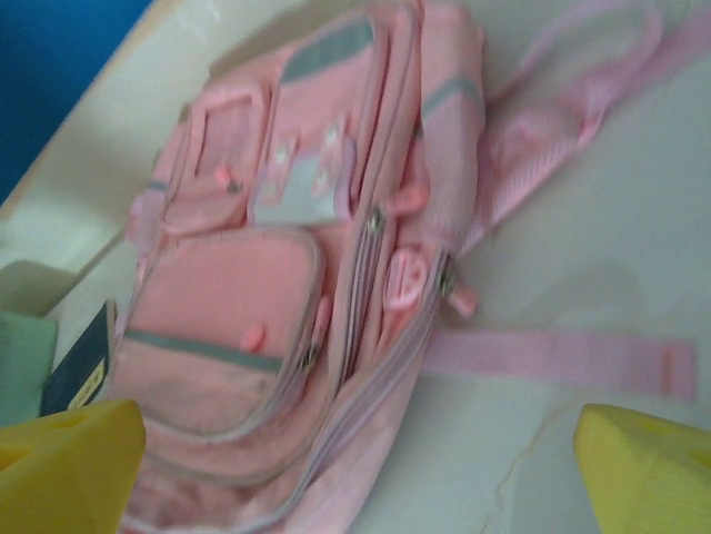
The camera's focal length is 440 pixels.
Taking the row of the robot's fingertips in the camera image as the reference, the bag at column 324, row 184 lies above it.
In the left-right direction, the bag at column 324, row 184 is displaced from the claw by 2 cm to the left.
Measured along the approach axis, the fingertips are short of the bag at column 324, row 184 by 22 cm.
